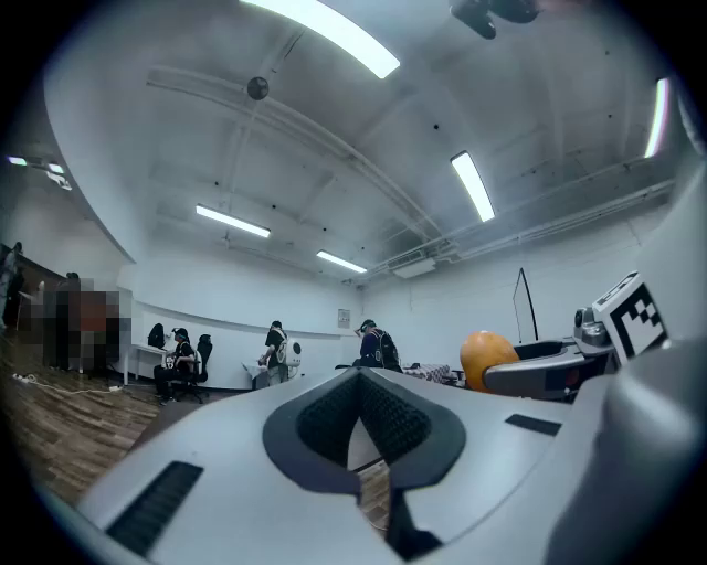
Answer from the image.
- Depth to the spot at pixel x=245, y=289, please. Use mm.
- 3665 mm
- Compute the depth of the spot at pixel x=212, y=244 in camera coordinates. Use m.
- 3.296 m
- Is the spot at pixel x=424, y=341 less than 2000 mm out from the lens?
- No
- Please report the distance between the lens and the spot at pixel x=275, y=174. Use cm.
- 229.2 cm
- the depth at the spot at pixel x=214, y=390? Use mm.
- 2627 mm
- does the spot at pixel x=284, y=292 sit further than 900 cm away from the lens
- No
